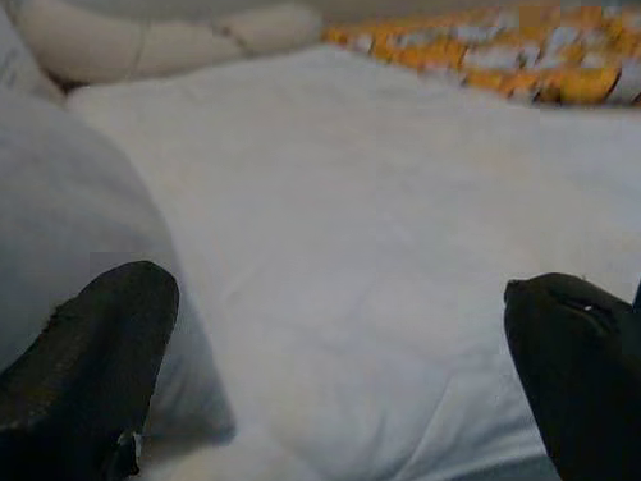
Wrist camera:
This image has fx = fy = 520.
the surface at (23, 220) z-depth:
28.6 centimeters
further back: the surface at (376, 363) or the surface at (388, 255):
the surface at (388, 255)
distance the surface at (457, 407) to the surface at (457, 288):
11.9 centimeters
